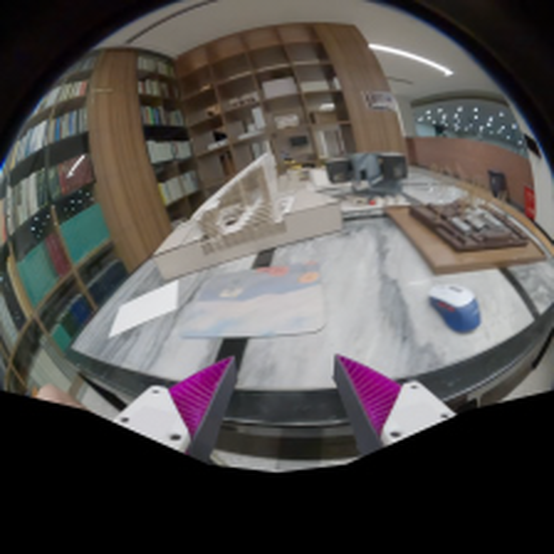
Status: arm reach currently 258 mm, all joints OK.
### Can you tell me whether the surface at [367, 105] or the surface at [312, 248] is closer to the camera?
the surface at [312, 248]

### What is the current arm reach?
The current arm reach is 258 mm.

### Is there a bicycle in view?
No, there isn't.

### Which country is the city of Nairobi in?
Kenya.

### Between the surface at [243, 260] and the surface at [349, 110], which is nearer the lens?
the surface at [243, 260]

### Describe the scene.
A wide-angle view shows a marble-patterned table with a flat mat, a white sheet, a pale architectural-looking model and a brown board holding a dark carved-looking item. Tall wooden shelves stand behind it, with many books on the left. Two gripper fingers with magenta ridged pads are visible at the bottom.

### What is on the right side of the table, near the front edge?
A blue and white computer mouse.

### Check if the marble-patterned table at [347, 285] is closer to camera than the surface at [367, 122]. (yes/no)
yes

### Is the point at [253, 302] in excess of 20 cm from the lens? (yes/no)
yes

